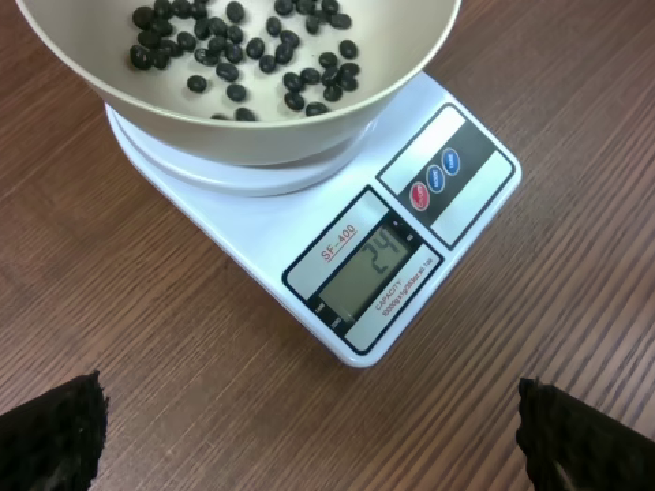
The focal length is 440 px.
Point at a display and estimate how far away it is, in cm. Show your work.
Position in the image: (370, 268)
Edges: (334, 310), (397, 237)
Span in pixels = √((397 - 334)² + (310 - 237)²) = 96 px
True span ≈ 5.0 cm
Depth = focal length × true span / span in pixels = 440 × 5.0 / 96 = 22.9 cm
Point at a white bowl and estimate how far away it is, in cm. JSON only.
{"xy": [85, 27], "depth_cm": 18.4}
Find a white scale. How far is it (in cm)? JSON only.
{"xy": [350, 227], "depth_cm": 22.3}
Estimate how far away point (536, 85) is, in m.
0.292
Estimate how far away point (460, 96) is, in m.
0.281
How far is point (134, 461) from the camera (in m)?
0.202
